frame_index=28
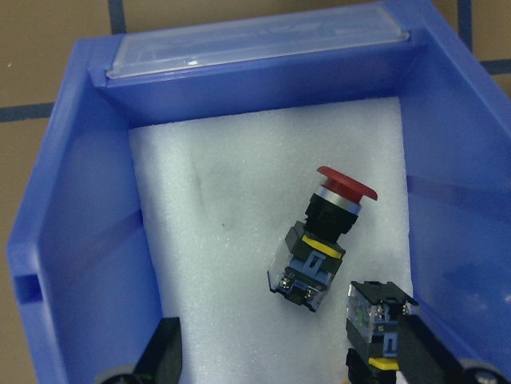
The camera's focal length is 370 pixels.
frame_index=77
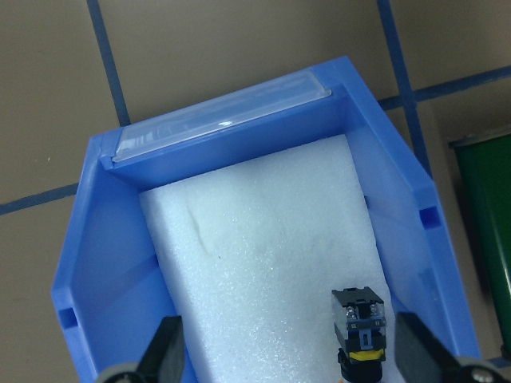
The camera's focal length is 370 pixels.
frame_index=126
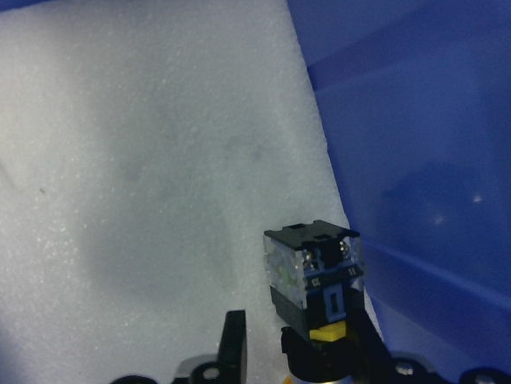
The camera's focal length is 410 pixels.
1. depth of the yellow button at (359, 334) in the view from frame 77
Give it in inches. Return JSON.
{"value_in": 10.1}
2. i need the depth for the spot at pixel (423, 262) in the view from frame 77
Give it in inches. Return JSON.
{"value_in": 7.5}
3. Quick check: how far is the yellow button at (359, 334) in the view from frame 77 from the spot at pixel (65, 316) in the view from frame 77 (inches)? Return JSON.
{"value_in": 7.3}
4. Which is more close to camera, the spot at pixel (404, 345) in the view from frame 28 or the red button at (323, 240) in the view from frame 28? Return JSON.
{"value": "spot at pixel (404, 345) in the view from frame 28"}
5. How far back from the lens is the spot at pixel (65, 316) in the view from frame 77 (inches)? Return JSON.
{"value_in": 7.7}
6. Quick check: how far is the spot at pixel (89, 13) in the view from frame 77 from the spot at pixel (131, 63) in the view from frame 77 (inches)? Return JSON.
{"value_in": 2.3}
